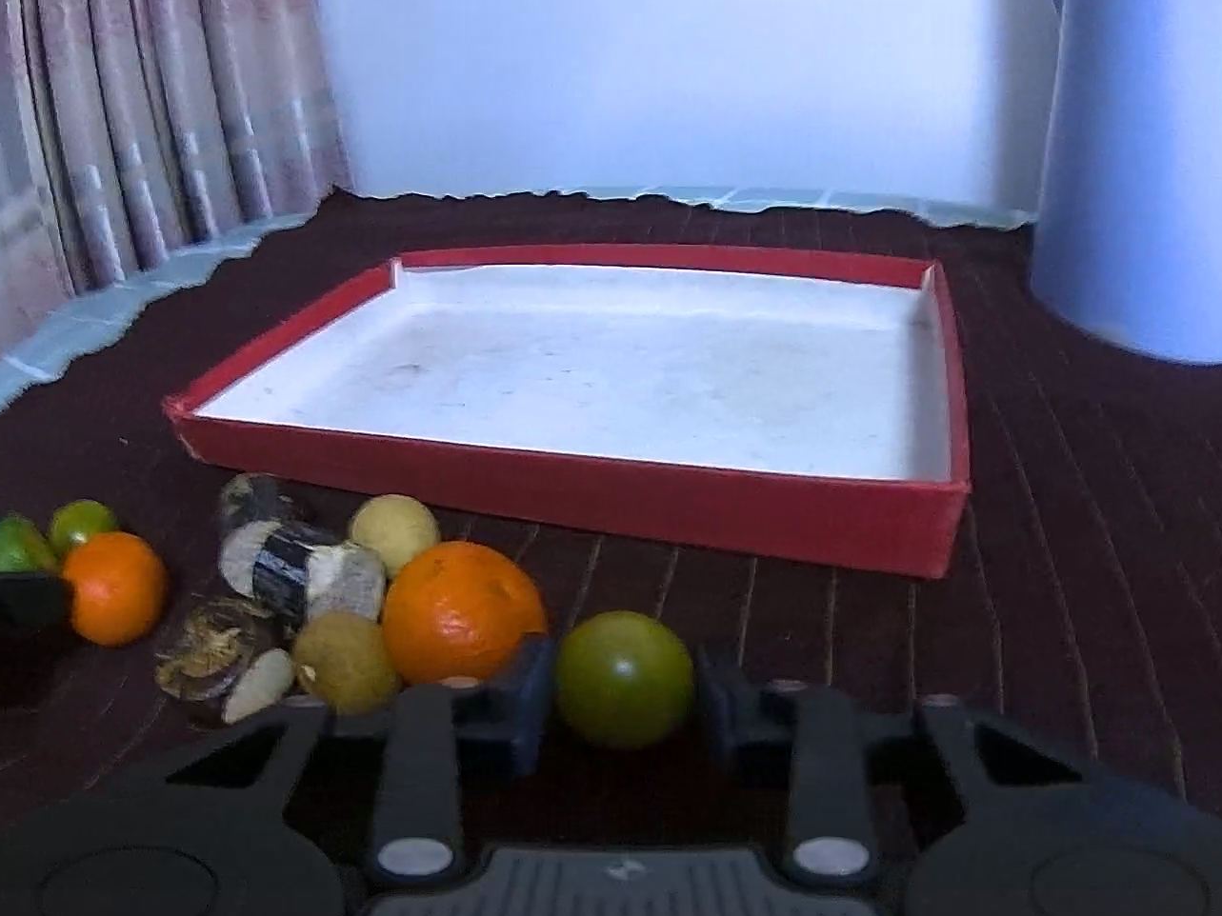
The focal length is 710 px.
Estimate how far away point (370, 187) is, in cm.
122.6
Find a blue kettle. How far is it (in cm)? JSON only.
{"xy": [1158, 234], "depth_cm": 27.6}
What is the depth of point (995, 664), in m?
0.164
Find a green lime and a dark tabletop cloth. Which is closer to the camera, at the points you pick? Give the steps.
Green lime: at (624, 673), depth ≈ 12.9 cm
Dark tabletop cloth: at (1105, 605), depth ≈ 17.2 cm
Compare the depths: 12.9 < 17.2
Closer to the camera: green lime
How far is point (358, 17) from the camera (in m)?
1.020
